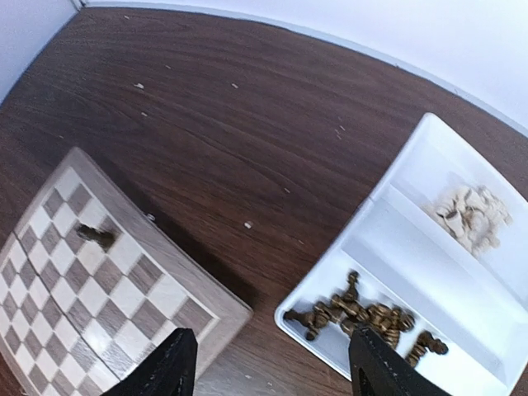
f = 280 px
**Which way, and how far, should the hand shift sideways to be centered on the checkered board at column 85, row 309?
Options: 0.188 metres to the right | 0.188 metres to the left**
0.188 metres to the left

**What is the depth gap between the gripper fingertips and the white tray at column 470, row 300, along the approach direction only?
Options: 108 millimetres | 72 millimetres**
108 millimetres

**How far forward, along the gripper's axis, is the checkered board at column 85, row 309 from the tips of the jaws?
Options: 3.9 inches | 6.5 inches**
3.9 inches

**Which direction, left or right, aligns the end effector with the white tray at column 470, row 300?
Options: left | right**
right

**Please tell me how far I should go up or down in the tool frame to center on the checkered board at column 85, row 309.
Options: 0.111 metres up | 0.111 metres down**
0.111 metres down

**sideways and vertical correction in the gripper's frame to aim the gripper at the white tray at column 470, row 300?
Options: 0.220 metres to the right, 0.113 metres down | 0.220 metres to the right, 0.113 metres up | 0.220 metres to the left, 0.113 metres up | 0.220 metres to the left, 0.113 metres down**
0.220 metres to the right, 0.113 metres down

